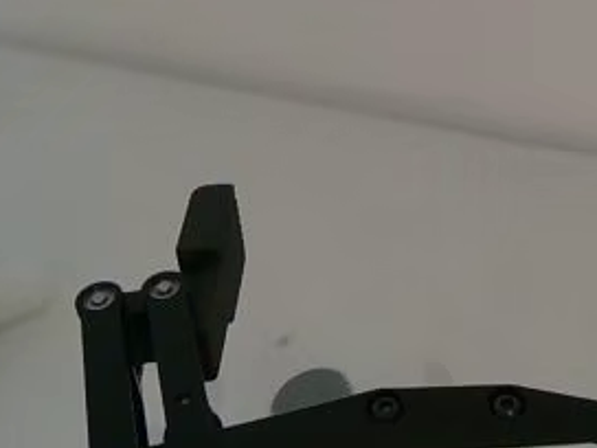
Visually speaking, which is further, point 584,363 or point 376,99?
point 376,99

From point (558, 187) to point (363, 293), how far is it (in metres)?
0.113

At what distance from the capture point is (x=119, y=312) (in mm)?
150

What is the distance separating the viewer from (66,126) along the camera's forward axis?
43.2cm

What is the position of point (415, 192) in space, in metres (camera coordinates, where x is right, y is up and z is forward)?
(0.052, 0.014, 0.382)

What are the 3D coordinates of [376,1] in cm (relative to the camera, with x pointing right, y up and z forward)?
(3.7, 10.7, 40.5)

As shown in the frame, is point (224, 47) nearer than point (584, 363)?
No

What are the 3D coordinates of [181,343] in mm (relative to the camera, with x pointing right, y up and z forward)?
(-18, -19, 145)

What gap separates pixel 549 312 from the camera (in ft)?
1.061

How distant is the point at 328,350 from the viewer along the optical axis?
0.316 meters

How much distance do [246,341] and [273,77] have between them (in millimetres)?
176

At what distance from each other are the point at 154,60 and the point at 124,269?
0.156 metres

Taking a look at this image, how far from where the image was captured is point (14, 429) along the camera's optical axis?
0.298m

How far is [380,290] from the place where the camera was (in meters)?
0.336

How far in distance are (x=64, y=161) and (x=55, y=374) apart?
12.6cm

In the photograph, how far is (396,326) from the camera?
1.057ft

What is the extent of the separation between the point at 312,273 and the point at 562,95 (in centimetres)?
15.9

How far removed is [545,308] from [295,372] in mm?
97

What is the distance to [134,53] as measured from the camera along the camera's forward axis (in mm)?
467

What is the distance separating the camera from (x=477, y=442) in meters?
0.111
